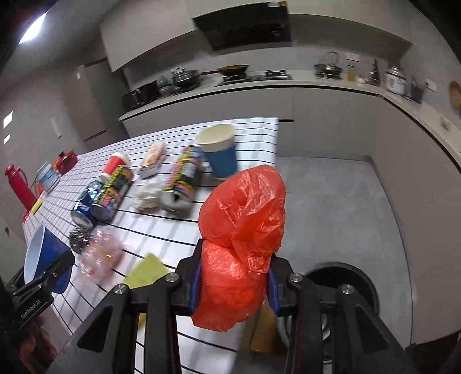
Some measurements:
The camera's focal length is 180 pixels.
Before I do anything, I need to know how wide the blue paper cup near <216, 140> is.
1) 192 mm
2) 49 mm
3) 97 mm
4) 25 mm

2

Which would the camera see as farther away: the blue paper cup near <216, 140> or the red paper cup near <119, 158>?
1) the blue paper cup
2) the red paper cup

2

